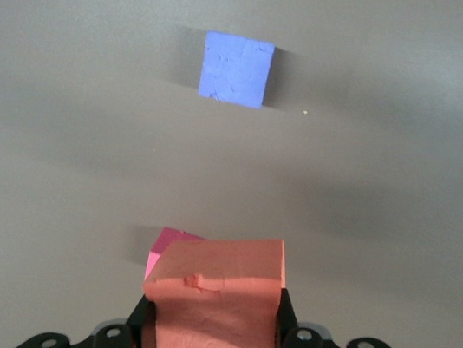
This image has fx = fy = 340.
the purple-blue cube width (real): 60 millimeters.
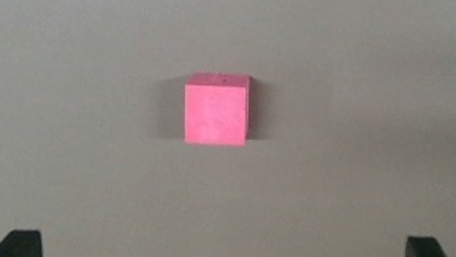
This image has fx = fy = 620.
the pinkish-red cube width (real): 61 millimeters.
